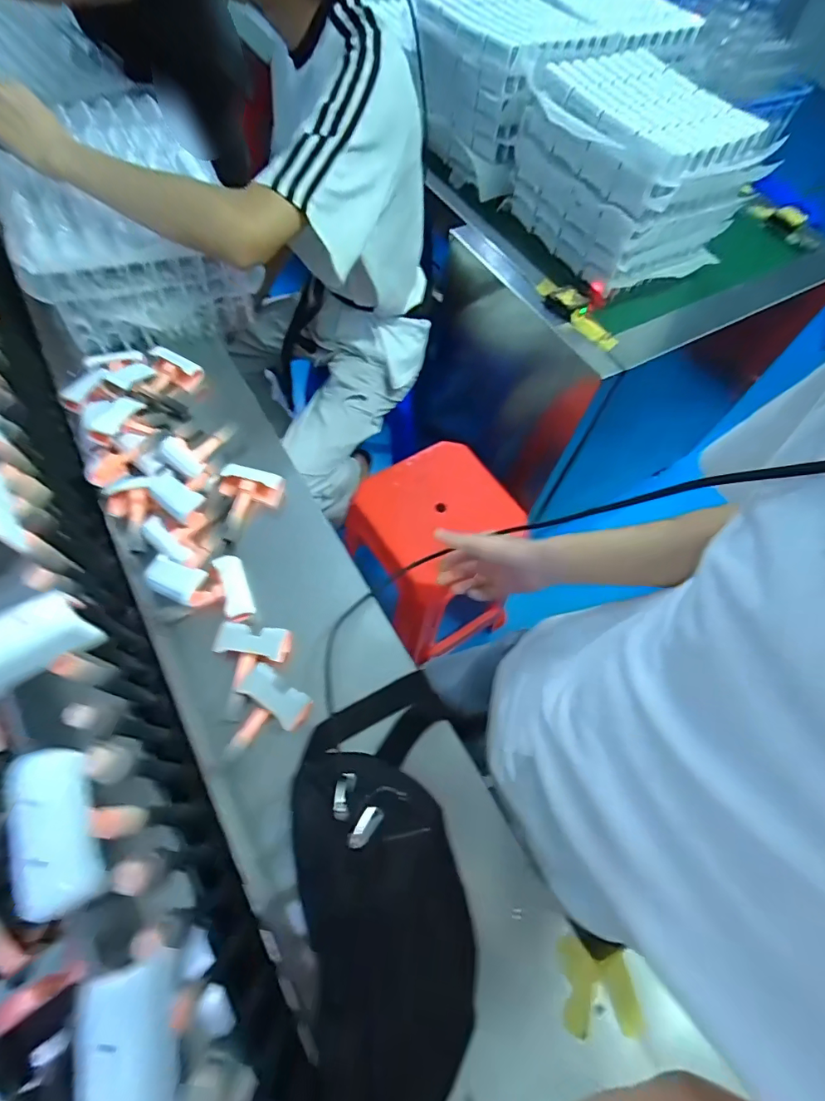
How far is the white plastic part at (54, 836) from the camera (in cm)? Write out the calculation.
Endpoints: (39, 750), (58, 919)
Physical size ≈ 9.1 cm
Apparent size = sqrt((58 - 39)^2 + (919 - 750)^2) = 170 px
Focal length ≈ 470 px
Distance = focal length * physical size / apparent size = 470 * 9.1 / 170 = 25.2 cm
